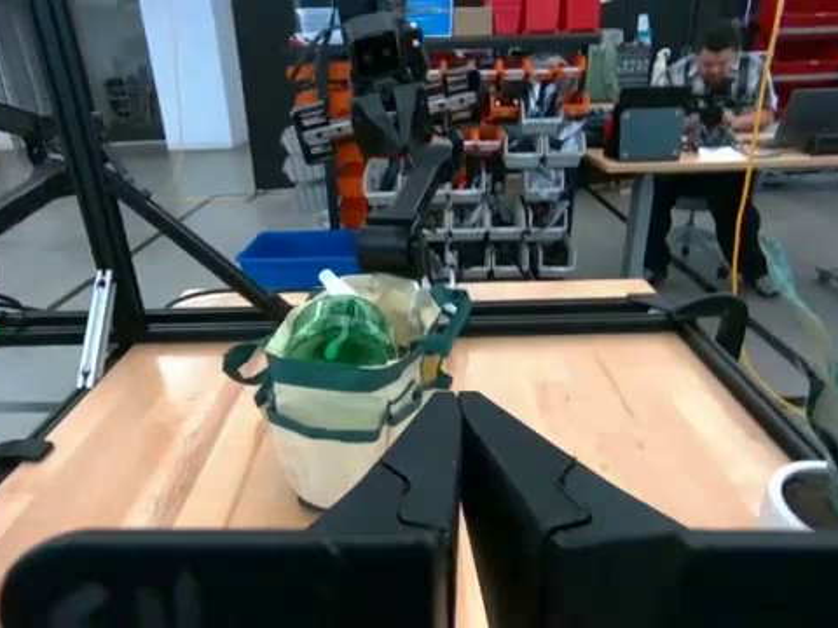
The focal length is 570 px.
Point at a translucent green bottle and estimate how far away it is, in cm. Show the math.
Position in the image: (339, 328)
Opposite edges: (294, 324), (391, 333)
Size in pixels = sqrt((391 - 294)^2 + (333 - 324)^2) = 97 px
Physical size: about 7.6 cm
Depth = focal length * physical size / size in pixels = 570 * 7.6 / 97 = 44.7 cm
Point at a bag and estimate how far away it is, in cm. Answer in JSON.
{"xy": [339, 409], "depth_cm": 40.5}
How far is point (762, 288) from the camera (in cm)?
277.3
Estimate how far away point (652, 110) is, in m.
2.051
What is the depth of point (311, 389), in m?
0.405
